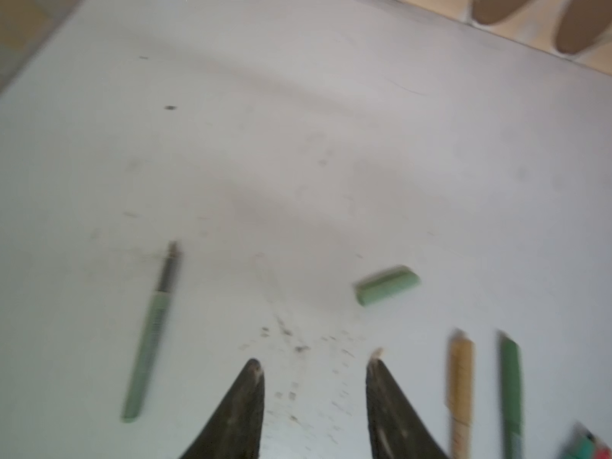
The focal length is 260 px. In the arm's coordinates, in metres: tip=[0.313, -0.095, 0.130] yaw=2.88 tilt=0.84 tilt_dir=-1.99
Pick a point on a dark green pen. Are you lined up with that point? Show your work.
Dark green pen: pixel (162, 295)
Going straight down, the gripper lands at: (291, 351)
Gap right in the image ~ -0.105 m
Gap up in the image ~ 0.040 m
Image right, in the arm's axes = (cos(yaw), sin(yaw)) = (cos(2.88), sin(2.88)) = (-0.966, 0.259)
Image up, in the arm's axes = (-sin(yaw), cos(yaw)) = (-0.259, -0.966)
Move = gap right * image right + gap up * image up = -0.105 * (-0.966, 0.259) + 0.040 * (-0.259, -0.966) = (0.091, -0.066) m
Goal = tip + move = (0.313, -0.095) + (0.091, -0.066) = (0.404, -0.161) m
Distance to move = sqrt(0.091**2 + (-0.066)**2) = 0.112 m
Lined up (within 0.02 m)? 0.112 >= 0.02, so no
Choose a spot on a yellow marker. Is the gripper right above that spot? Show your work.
Yellow marker: pixel (463, 348)
Going straight down, the gripper lands at: (291, 351)
Gap right in the image ~ 0.144 m
Gap up in the image ~ 0.001 m
Image right, in the arm's axes = (cos(yaw), sin(yaw)) = (cos(2.88), sin(2.88)) = (-0.966, 0.259)
Image up, in the arm's axes = (-sin(yaw), cos(yaw)) = (-0.259, -0.966)
Move = gap right * image right + gap up * image up = 0.144 * (-0.966, 0.259) + 0.001 * (-0.259, -0.966) = (-0.139, 0.036) m
Goal = tip + move = (0.313, -0.095) + (-0.139, 0.036) = (0.174, -0.059) m
Distance to move = sqrt((-0.139)**2 + 0.036**2) = 0.144 m
Lined up (within 0.02 m)? 0.144 >= 0.02, so no
